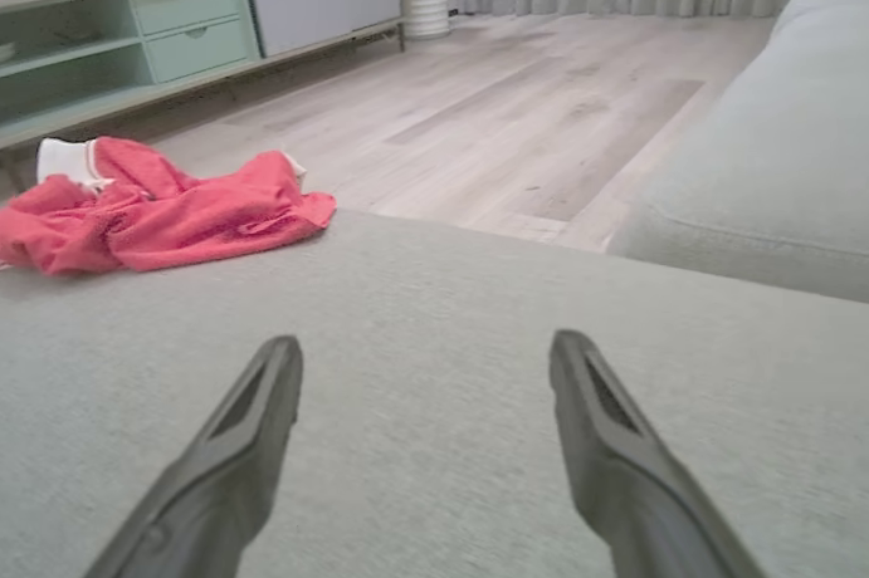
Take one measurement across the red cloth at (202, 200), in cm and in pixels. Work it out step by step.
Physical span: about 26.2 cm
Opposite edges: (0, 209), (328, 195)
Apparent span = sqrt((328 - 0)^2 + (209 - 195)^2) = 328 px
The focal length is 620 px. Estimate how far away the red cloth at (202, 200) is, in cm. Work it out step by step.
Distance = focal length * physical span / apparent span = 620 * 26.2 / 328 = 49.5 cm
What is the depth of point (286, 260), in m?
0.437
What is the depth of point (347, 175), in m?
1.643
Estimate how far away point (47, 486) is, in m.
0.272
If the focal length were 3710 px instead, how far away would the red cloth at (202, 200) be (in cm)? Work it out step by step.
Distance = focal length * physical span / apparent span = 3710 * 26.2 / 328 = 296.3 cm
